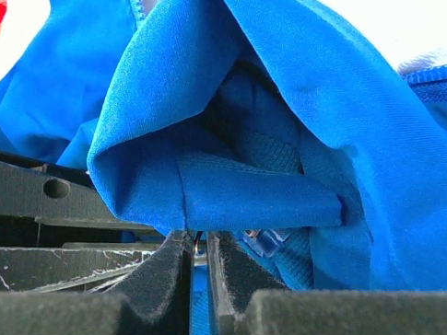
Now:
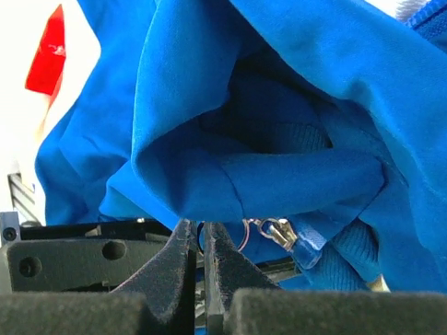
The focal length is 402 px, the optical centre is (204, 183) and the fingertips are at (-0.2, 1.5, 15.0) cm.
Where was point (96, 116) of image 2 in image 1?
[40, 88]
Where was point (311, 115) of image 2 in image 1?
[291, 135]
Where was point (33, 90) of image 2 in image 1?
out of view
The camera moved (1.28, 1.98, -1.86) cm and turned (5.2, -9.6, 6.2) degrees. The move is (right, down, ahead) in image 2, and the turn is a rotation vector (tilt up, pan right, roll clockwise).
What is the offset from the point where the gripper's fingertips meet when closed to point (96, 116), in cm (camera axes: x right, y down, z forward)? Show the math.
Match in image 1: (40, 88)
Lens distortion: small
Corrected for the turn = (40, 88) rotated by (-5.2, 9.6, -6.2) degrees = (109, 143)
Disparity in y = 143 − 116 = 27 px
Pixels from centre = 143 − 183 = -40 px
Depth = (focal length × move down − pixels from centre × move ahead) ÷ disparity = (402 × 1.98 − (-40) × (-1.86)) ÷ 27 = (795.96 − 74.4) ÷ 27 = 721.56 ÷ 27 = 26.7 cm
Right of the camera = (x − centre x) × depth ÷ focal length = (96 − 204) × 26.7 ÷ 402 = -7.2 cm
Down from the camera = (y − centre y) × depth ÷ focal length = (116 − 183) × 26.7 ÷ 402 = -4.4 cm
From the fingertips = (right, down, depth) − fingertips = (-7.2, -4.4, 26.7) − (-0.2, 1.5, 15.0) = (-7.0, -5.9, 11.7) cm
Is that point where the fingertips would close? no
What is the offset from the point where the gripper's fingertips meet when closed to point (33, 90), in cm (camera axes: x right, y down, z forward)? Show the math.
Match in image 1: out of view, so can't triangulate
Estimated depth ≈ 34.4 cm
Right of the camera ≈ -14.8 cm
Down from the camera ≈ -8.0 cm
From the fingertips = (right, down, depth) − fingertips = (-14.8, -8.0, 34.4) − (-0.2, 1.5, 15.0) = (-14.6, -9.5, 19.4) cm
Is that point where the fingertips would close? no
